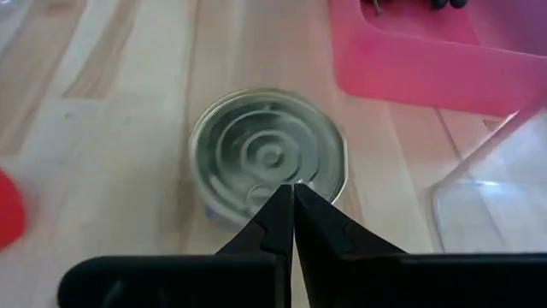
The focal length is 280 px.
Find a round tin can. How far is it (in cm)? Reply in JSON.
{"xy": [268, 144], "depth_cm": 15.1}
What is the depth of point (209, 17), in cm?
26.5
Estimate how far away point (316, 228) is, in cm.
7.2
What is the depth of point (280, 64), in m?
0.24
